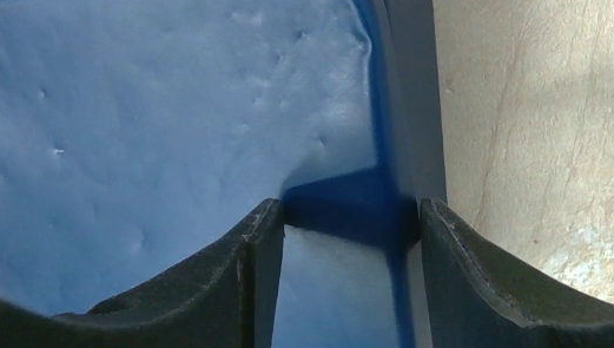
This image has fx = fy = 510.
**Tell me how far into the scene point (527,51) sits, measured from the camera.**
about 169 mm

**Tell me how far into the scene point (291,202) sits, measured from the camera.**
about 148 mm

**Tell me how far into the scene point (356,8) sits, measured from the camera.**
about 122 mm

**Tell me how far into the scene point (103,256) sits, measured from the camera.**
about 190 mm

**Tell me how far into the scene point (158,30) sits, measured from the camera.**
about 148 mm

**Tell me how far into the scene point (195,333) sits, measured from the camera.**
about 71 mm

